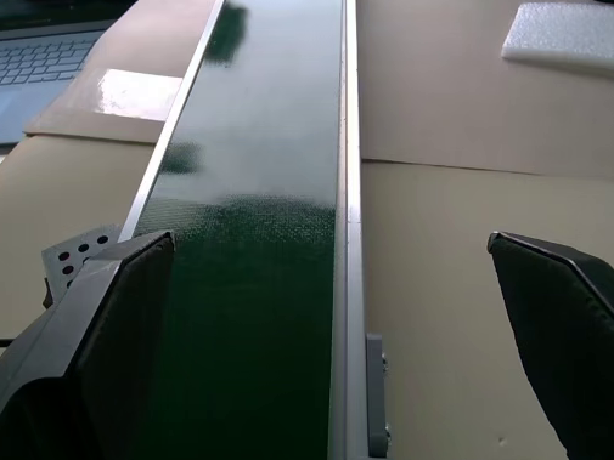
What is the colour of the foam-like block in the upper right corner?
It is white.

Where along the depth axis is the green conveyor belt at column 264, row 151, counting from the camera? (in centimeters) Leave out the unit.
22.0

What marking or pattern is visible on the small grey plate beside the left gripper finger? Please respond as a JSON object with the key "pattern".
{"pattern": "round holes"}

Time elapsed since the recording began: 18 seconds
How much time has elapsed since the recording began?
18 seconds

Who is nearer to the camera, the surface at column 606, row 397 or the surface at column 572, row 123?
surface at column 606, row 397

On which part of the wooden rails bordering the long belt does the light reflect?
The rails bordering the belt are not wooden; they appear to be silver metal.

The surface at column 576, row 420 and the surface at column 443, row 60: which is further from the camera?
surface at column 443, row 60

